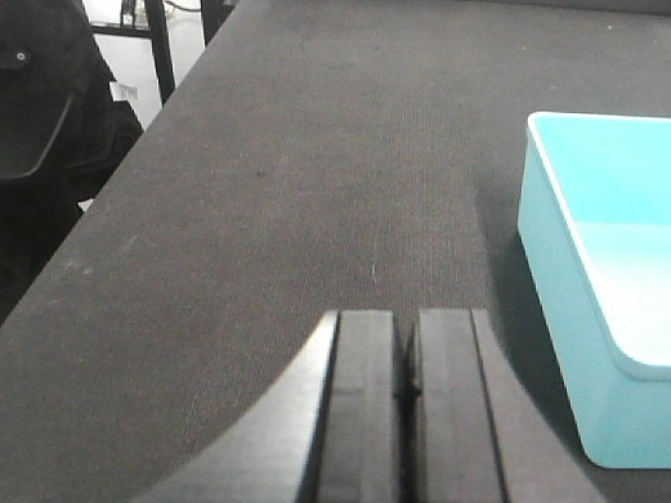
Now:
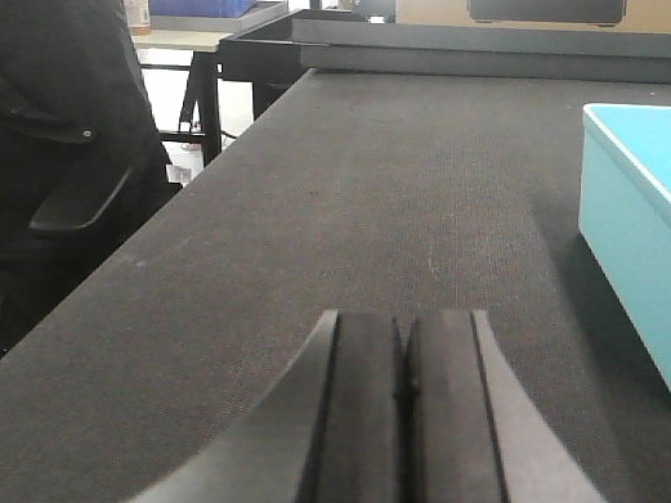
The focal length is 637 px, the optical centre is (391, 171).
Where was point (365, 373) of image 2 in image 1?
moved
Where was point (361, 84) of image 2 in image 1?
[312, 8]
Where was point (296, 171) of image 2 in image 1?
[244, 140]
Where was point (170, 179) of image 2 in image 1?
[115, 97]
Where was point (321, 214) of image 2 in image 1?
[268, 203]
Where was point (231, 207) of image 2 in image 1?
[177, 193]
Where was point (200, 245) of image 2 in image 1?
[146, 246]
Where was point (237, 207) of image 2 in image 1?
[183, 193]
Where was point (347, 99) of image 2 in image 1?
[297, 32]
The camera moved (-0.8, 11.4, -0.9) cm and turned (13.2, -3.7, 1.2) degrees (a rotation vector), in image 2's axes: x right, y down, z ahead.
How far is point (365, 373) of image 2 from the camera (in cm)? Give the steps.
Match in image 1: it moved, so can't triangulate
Estimated depth ≈ 9.2 cm
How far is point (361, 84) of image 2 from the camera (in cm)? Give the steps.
Match in image 1: (312, 8)
Lens distortion: small
With the camera's turn undone = (312, 8) rotated by (-13.2, 3.7, -1.2) degrees = (354, 160)
Shift in y = 160 - 84 = 76 px
Pixels from centre = 160 - 171 = -11 px
Depth = (focal length · move down - pixels from centre · move ahead) / shift = (637 · 11.4 - (-11) · (-0.9)) / 76 = (7261.8 - 9.9) / 76 = 7251.9 / 76 = 95.4 cm
